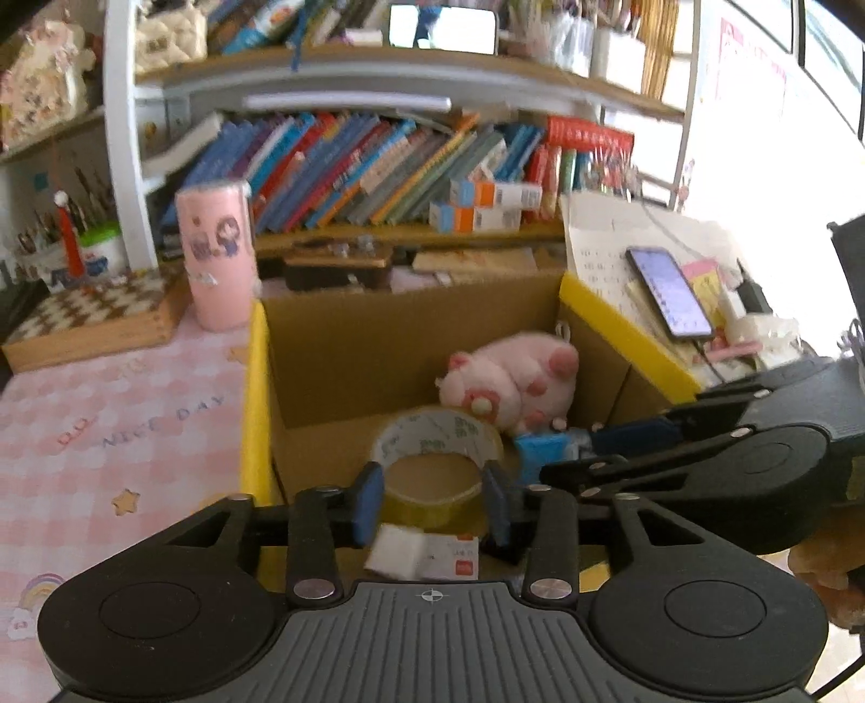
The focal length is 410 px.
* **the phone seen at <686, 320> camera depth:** 42.6 cm
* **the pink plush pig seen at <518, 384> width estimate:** 7.1 cm
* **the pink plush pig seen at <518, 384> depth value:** 28.3 cm
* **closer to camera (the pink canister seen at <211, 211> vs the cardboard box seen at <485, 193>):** the pink canister
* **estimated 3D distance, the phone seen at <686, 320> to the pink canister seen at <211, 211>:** 55.2 cm
